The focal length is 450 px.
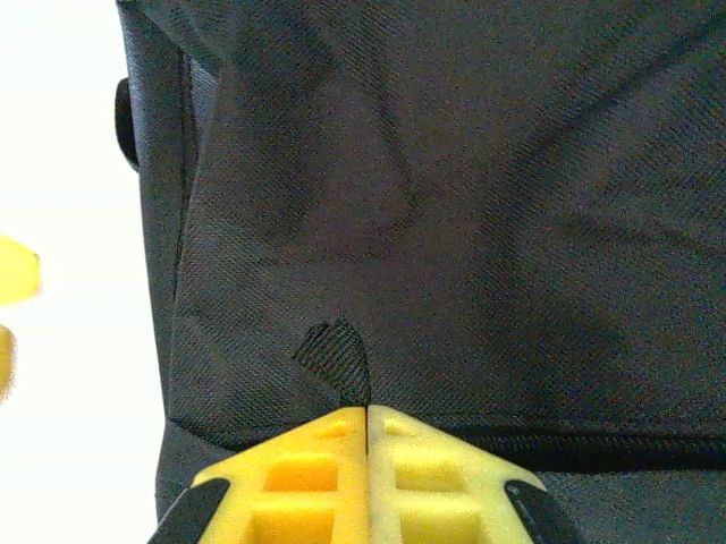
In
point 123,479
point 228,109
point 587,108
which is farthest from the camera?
point 123,479

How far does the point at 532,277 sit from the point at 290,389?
0.255 feet

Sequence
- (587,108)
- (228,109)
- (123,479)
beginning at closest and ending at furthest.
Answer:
(587,108)
(228,109)
(123,479)

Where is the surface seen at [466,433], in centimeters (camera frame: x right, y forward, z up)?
(2.9, 12.3, -4.5)

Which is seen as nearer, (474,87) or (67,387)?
(474,87)

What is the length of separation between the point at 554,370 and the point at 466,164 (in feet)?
0.20

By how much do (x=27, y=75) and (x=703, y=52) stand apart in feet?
0.99

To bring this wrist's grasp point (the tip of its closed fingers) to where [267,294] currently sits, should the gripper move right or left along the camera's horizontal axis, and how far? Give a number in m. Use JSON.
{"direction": "left", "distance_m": 0.031}

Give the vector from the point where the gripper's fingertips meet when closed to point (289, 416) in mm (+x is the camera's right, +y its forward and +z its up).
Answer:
(-23, 42, -10)

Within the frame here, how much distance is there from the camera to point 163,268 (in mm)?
167

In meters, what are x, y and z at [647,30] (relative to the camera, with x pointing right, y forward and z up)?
(0.069, 0.107, 0.059)

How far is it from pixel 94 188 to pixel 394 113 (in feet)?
0.59

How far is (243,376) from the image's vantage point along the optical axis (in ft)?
0.46

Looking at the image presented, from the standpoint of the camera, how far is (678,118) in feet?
0.35

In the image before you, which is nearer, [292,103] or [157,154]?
[292,103]

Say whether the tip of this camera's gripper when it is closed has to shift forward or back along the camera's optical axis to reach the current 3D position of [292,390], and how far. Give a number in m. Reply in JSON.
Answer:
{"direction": "forward", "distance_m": 0.042}

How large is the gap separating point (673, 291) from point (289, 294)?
0.343 ft

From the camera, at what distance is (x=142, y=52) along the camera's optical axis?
0.558 feet

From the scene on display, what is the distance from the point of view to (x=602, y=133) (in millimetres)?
112

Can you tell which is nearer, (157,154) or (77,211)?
(157,154)

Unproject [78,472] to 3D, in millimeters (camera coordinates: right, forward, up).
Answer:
(-144, 225, -102)

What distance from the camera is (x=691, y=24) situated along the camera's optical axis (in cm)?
10.4

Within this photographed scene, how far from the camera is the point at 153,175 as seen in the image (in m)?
0.17

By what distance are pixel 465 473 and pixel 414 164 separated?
8.7cm

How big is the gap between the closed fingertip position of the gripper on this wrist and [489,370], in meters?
0.05

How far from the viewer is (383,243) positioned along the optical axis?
134mm

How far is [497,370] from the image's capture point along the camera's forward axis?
0.12 metres
